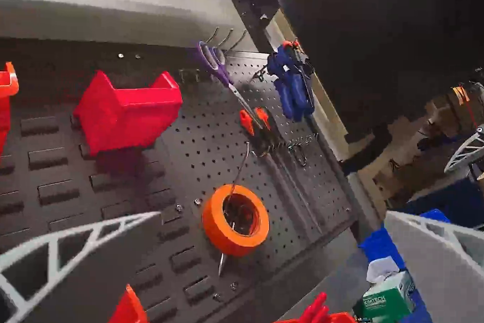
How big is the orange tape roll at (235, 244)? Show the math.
True size ≈ 11.3 cm
Edges: (214, 192), (255, 247)
Apparent size = sqrt((255 - 214)^2 + (247 - 192)^2) = 69 px
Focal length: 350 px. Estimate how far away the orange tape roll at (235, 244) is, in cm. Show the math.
Distance = focal length * true size / apparent size = 350 * 11.3 / 69 = 57.3 cm
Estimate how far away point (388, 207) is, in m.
1.173
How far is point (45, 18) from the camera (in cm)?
67.4
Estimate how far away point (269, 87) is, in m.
0.913
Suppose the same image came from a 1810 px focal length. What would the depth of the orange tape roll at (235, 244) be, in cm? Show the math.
Distance = focal length * true size / apparent size = 1810 * 11.3 / 69 = 296.4 cm
